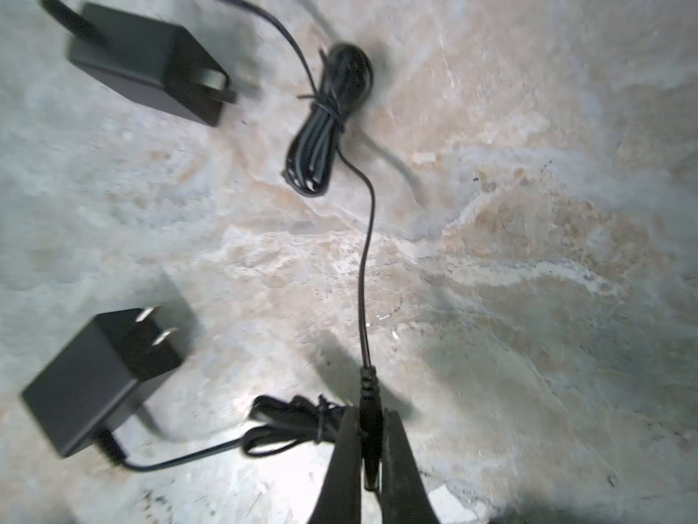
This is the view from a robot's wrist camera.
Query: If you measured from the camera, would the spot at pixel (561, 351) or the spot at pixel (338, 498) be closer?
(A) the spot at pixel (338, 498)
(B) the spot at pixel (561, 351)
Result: (A) the spot at pixel (338, 498)
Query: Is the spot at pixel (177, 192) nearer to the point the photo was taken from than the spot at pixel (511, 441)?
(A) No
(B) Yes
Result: (A) No
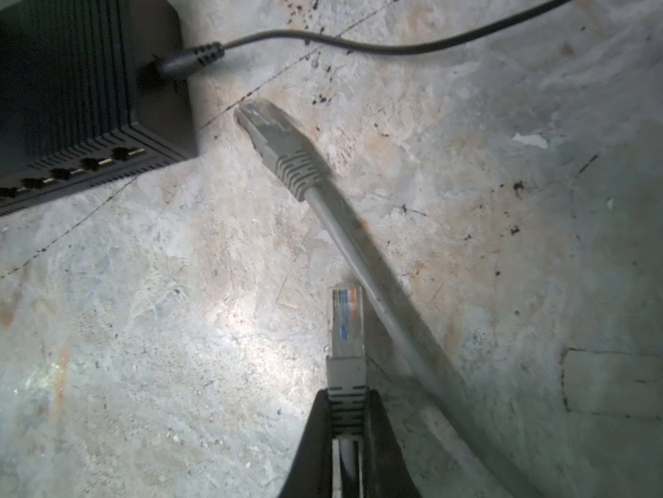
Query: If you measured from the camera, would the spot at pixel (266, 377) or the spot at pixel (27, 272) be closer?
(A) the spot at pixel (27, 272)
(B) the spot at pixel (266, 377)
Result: (B) the spot at pixel (266, 377)
